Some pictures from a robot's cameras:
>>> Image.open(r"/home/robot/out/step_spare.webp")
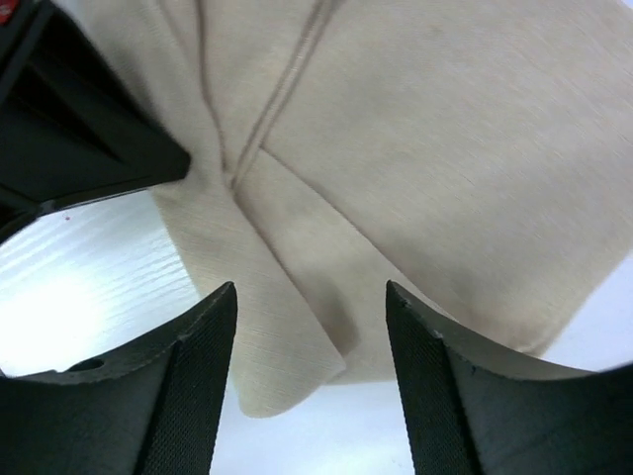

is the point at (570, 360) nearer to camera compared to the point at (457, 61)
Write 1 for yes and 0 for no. 0
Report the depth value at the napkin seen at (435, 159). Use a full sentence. The distance from the camera to the napkin seen at (435, 159) is 7.5 inches.
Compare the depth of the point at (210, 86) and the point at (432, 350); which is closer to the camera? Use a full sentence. Between the point at (210, 86) and the point at (432, 350), the one that comes first in depth is the point at (432, 350).
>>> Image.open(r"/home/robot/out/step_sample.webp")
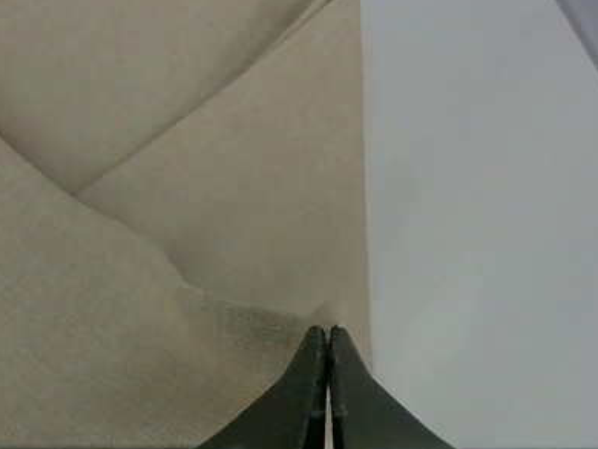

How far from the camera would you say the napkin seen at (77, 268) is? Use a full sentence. The camera is separated from the napkin seen at (77, 268) by 8.7 inches.
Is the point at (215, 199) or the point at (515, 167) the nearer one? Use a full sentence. Out of the point at (215, 199) and the point at (515, 167), closest to the camera is the point at (215, 199).
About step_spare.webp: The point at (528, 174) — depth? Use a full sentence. Measured from the camera, the point at (528, 174) is 7.5 inches away.
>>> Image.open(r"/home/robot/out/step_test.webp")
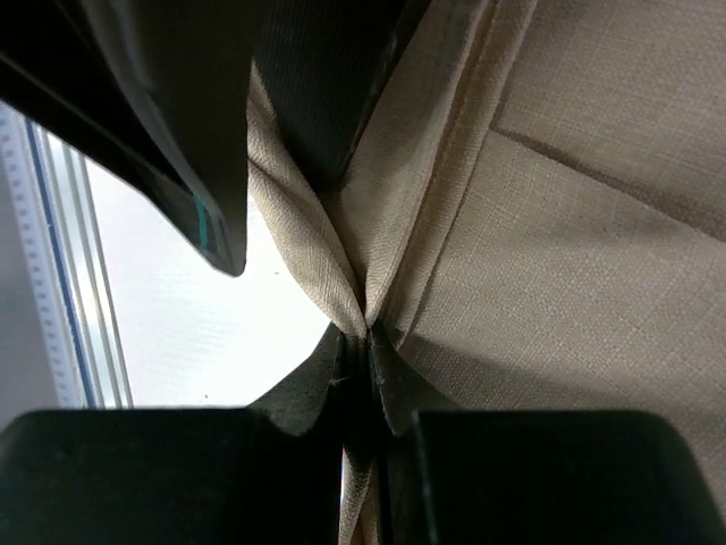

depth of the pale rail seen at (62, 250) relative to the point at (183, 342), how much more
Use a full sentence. The pale rail seen at (62, 250) is more remote from the camera than the point at (183, 342) by 2.9 inches.
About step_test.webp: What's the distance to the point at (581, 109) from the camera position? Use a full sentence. Seen from the camera, the point at (581, 109) lies at a depth of 4.1 inches.
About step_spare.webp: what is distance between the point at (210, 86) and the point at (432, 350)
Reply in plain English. Straight-line distance, the point at (210, 86) to the point at (432, 350): 6.2 inches.
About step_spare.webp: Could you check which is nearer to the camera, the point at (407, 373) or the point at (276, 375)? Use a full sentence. Between the point at (276, 375) and the point at (407, 373), the nearer to the camera turns out to be the point at (407, 373).
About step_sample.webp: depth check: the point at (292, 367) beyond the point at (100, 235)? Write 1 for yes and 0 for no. 0
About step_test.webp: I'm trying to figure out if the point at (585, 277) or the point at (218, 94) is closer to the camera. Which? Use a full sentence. The nearer to the camera, of the point at (585, 277) and the point at (218, 94), is the point at (218, 94).
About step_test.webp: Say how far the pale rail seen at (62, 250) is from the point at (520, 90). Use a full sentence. The distance from the pale rail seen at (62, 250) to the point at (520, 90) is 12.8 inches.
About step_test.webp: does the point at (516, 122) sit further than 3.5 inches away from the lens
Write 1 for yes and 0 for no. 1
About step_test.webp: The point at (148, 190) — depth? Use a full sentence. Measured from the camera, the point at (148, 190) is 4.2 inches away.
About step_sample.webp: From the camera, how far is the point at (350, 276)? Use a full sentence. The camera is separated from the point at (350, 276) by 11.5 inches.
